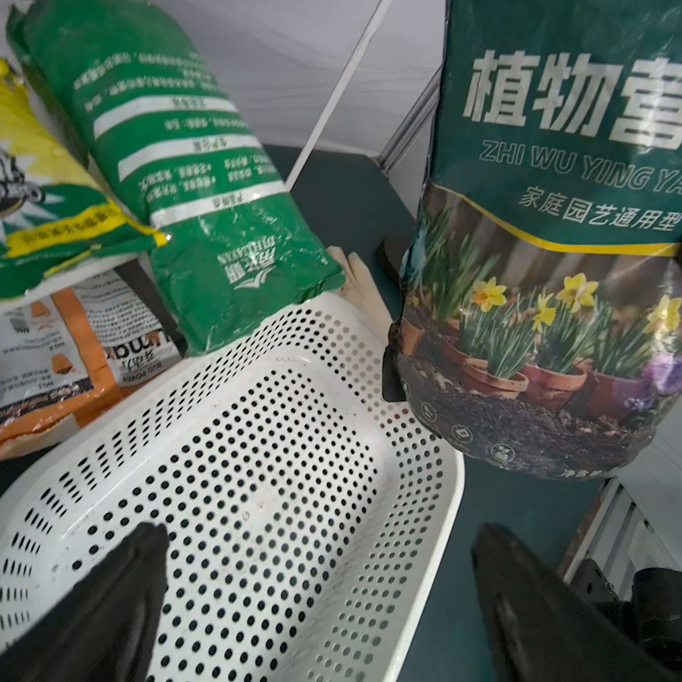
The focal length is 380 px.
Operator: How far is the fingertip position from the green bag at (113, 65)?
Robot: 0.221m
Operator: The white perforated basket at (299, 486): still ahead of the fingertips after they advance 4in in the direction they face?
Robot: yes
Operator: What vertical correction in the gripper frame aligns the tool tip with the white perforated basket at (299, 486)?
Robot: 0.205m down
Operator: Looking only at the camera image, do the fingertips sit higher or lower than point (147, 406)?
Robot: lower
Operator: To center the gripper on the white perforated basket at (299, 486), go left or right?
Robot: left
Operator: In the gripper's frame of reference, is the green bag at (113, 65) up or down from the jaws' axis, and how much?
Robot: 0.112m up
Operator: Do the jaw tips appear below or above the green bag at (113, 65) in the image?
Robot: below
